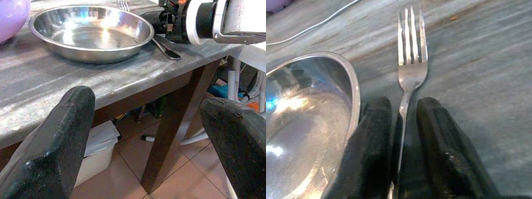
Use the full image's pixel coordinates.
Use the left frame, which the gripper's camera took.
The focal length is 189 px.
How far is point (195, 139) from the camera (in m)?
0.824
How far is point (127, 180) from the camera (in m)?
0.830
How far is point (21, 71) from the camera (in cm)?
20.0
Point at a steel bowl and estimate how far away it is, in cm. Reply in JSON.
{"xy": [91, 31], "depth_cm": 28.1}
